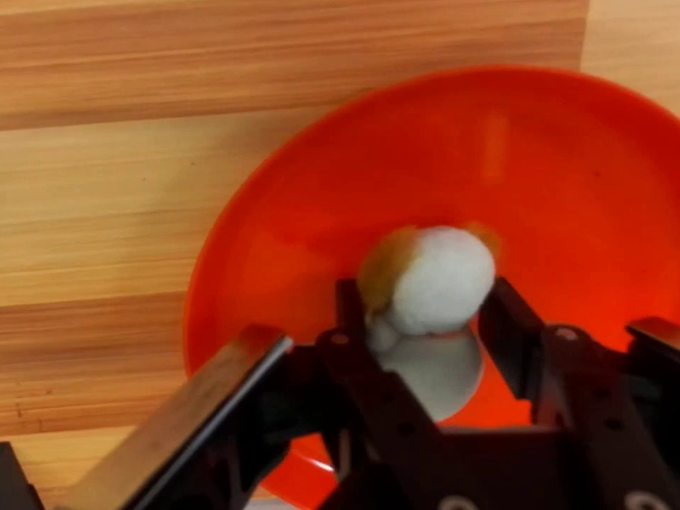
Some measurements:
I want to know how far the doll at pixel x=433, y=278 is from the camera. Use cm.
Depth: 14.7 cm.
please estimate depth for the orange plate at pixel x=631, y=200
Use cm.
Roughly 17.7 cm from the viewpoint.
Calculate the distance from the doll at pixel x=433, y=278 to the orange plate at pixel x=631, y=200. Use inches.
Around 3.3 in, point to point.
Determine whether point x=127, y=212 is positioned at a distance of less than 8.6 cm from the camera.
No.
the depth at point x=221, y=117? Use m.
It's about 0.166 m away.
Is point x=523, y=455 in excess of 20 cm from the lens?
No.
